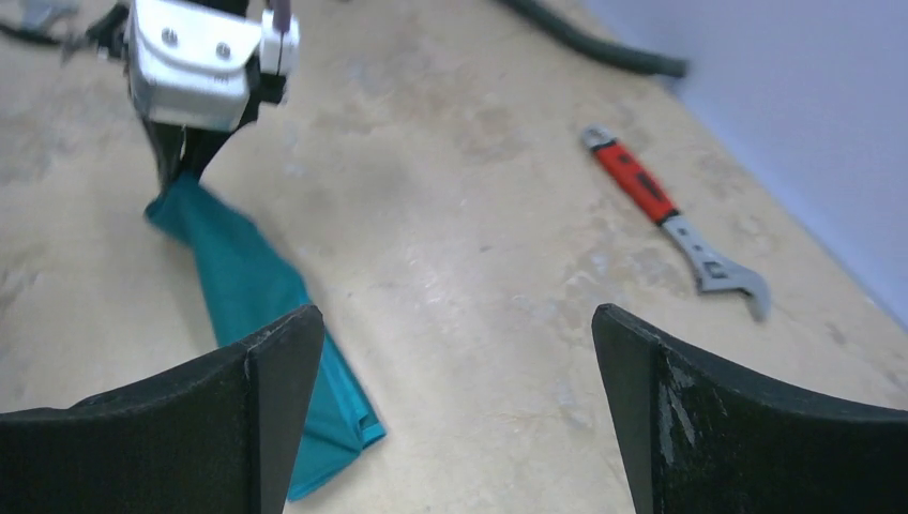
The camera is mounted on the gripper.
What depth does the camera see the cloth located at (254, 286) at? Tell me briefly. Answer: About 32.4 cm.
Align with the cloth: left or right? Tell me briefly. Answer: Confirmed: left.
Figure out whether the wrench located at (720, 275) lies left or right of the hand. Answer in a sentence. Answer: Pretty sure it's right.
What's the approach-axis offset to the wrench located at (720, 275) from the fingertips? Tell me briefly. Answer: Around 18.1 cm to go.
